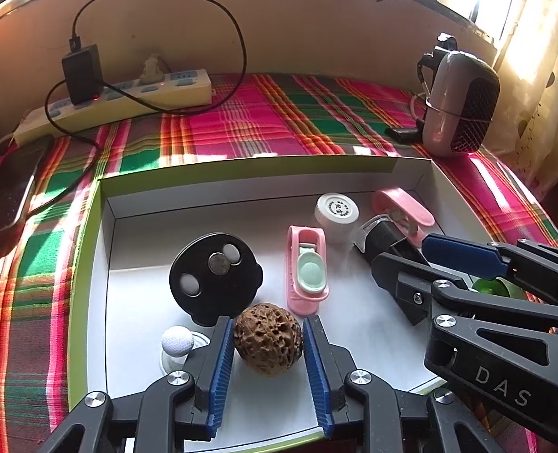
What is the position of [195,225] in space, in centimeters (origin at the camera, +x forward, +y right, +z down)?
(16.8, -5.1, -0.1)

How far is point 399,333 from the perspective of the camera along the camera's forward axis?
0.449 feet

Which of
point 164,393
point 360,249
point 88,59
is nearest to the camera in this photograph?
point 164,393

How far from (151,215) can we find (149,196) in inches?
0.58

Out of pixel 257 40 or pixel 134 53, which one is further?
pixel 257 40

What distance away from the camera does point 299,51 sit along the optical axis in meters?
0.390

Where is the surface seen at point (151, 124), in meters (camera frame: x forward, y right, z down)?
(0.256, -0.130, -0.108)

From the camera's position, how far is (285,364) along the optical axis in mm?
100

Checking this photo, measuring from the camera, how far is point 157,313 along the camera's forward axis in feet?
0.416

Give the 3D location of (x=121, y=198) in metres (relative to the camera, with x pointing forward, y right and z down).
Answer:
(0.152, -0.096, -0.019)

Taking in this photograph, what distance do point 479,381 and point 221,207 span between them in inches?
6.51

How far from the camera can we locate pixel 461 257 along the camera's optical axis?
0.451 feet

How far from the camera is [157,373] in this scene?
107 mm

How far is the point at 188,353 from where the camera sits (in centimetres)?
9.2

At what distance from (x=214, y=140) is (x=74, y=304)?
19.0cm

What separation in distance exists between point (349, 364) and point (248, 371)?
0.175 ft

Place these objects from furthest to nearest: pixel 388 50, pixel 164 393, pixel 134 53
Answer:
pixel 388 50 → pixel 134 53 → pixel 164 393

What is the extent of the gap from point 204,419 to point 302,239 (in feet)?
0.341

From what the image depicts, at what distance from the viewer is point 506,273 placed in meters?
0.111

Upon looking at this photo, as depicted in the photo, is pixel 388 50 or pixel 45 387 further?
pixel 388 50

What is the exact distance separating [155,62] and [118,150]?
0.480 ft

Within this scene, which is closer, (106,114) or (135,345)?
(135,345)

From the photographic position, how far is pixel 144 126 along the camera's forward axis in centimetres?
25.3
